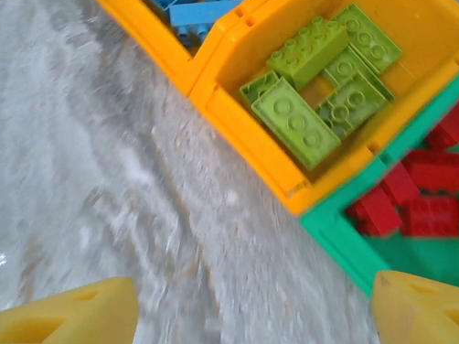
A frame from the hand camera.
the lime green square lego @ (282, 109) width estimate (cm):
3.3
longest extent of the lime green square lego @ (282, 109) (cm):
6.5
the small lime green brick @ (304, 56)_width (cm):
3.5
